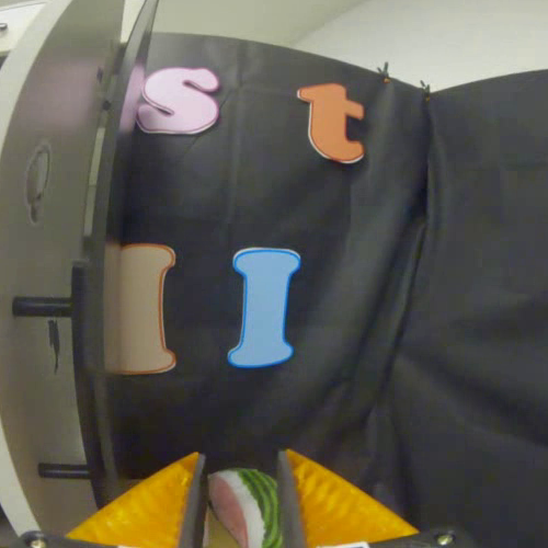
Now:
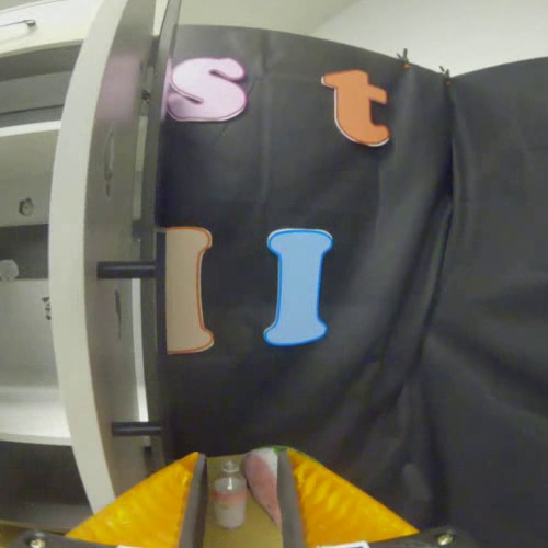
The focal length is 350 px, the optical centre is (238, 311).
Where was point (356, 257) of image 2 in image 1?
[325, 277]
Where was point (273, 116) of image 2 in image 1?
[245, 130]
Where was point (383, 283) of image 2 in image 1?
[351, 304]
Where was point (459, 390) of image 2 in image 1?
[430, 412]
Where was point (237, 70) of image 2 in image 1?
[211, 81]
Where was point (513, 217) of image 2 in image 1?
[489, 237]
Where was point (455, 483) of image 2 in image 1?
[426, 504]
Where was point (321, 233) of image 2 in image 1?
[289, 253]
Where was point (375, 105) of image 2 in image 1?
[351, 121]
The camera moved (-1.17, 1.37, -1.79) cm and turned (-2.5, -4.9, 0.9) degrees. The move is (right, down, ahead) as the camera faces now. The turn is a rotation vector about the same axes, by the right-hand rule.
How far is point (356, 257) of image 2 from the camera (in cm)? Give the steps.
Same point in image 1: (325, 277)
Lens distortion: too large to triangulate
Estimated depth ≈ 57.8 cm
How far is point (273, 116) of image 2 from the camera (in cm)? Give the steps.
Same point in image 1: (245, 130)
Lens distortion: too large to triangulate
Estimated depth ≈ 50.9 cm
